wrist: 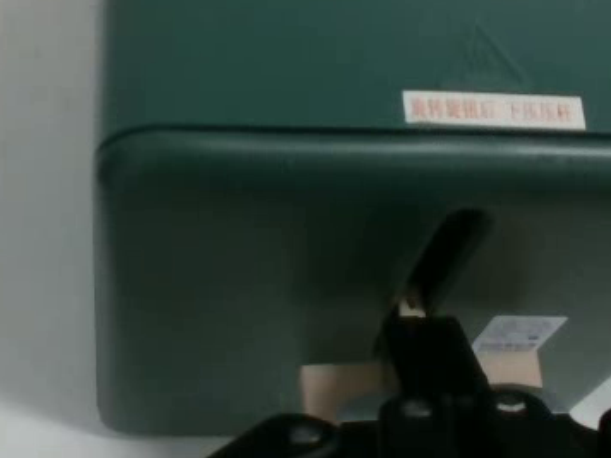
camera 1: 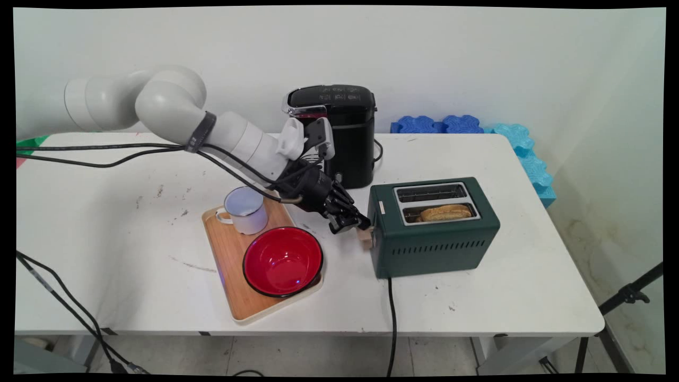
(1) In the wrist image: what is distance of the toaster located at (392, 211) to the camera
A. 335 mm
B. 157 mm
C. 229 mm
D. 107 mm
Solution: B. 157 mm
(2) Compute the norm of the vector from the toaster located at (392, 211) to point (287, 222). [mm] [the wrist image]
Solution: 16 mm.
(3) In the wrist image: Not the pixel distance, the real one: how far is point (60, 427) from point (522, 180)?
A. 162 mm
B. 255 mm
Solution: A. 162 mm
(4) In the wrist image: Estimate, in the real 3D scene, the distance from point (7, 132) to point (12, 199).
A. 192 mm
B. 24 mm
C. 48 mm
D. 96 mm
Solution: B. 24 mm
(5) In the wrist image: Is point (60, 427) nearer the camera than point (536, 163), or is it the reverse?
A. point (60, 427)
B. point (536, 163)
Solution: B. point (536, 163)
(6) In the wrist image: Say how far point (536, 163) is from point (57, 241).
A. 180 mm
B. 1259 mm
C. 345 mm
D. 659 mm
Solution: A. 180 mm
